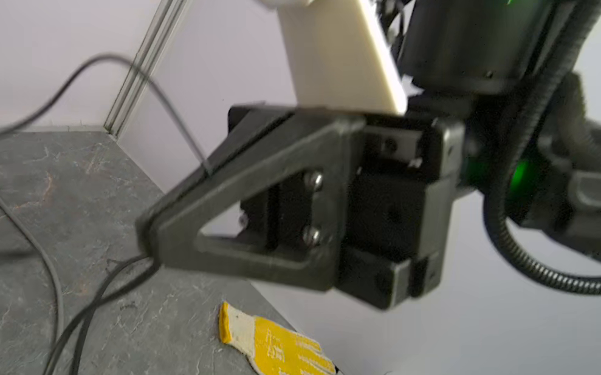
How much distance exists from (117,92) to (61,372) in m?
0.599

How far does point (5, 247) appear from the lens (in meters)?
0.420

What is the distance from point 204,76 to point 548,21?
0.664m

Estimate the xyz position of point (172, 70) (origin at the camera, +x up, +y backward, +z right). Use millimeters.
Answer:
(225, -812, -261)

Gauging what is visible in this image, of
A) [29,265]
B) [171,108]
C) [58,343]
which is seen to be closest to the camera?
[58,343]

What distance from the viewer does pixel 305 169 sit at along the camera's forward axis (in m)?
0.155

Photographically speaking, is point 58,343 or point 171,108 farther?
point 171,108

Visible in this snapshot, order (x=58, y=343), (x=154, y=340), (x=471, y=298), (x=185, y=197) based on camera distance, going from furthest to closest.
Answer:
1. (x=471, y=298)
2. (x=154, y=340)
3. (x=58, y=343)
4. (x=185, y=197)

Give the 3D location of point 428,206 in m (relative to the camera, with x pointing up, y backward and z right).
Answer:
(-0.007, -0.160, 0.042)

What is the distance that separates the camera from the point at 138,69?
793 mm

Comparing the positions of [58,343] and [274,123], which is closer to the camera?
[274,123]

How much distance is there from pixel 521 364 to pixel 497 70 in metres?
0.649

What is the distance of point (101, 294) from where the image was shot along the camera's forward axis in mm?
470

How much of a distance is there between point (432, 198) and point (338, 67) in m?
0.058

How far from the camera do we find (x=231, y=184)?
0.137 m

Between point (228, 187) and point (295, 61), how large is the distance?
6.9cm

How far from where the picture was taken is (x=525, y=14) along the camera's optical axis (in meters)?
0.209

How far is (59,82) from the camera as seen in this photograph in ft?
2.163

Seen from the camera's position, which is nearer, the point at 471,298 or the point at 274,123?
the point at 274,123

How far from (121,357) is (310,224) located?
37.6 centimetres

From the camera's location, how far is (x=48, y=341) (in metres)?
0.376

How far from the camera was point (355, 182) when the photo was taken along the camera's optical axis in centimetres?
16.9

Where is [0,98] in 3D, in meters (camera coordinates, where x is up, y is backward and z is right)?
(0.136, -0.564, -0.472)
